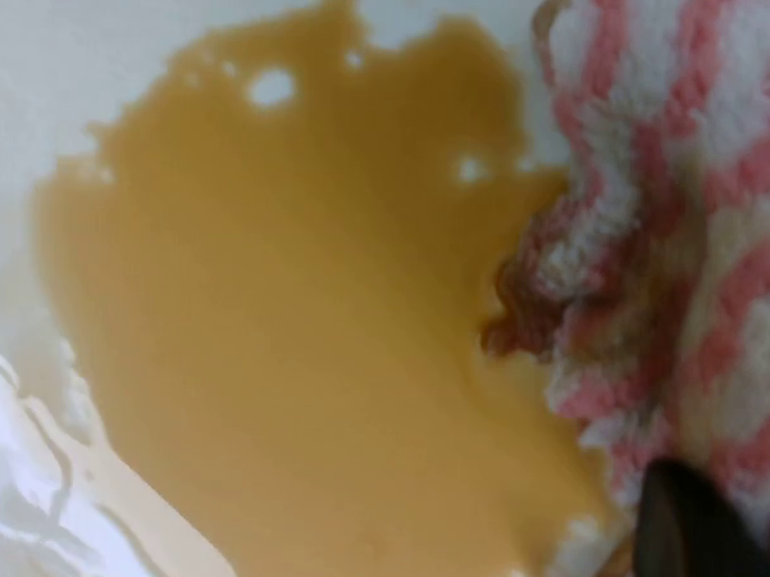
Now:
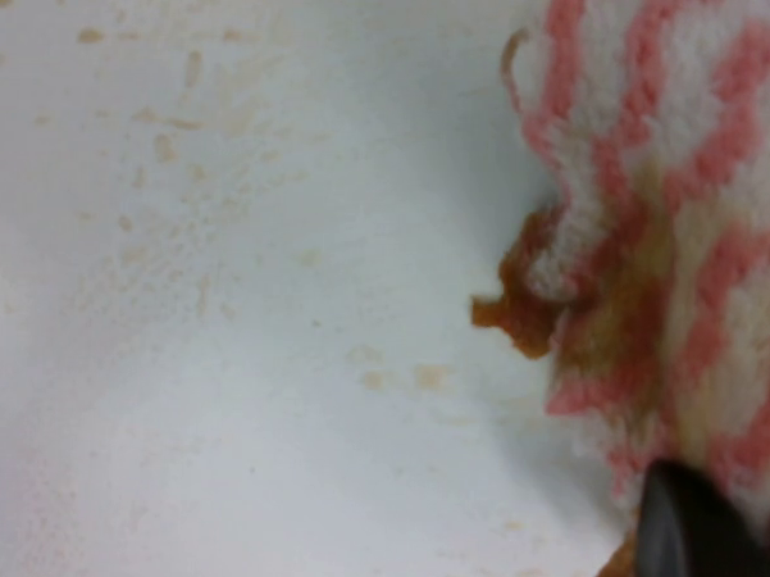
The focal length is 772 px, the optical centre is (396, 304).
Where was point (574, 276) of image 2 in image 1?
moved
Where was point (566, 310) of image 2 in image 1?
moved
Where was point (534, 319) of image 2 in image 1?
moved
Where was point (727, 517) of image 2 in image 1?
on the gripper
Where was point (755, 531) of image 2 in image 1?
on the gripper
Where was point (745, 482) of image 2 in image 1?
on the gripper
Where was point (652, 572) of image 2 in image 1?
on the gripper
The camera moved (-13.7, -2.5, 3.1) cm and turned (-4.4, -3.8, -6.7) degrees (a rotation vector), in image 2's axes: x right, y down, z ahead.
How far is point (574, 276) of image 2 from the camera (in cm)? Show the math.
Match in image 1: it moved, so can't triangulate
Depth ≈ 13.3 cm
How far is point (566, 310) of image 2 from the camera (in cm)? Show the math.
Match in image 1: it moved, so can't triangulate
Depth ≈ 13.6 cm
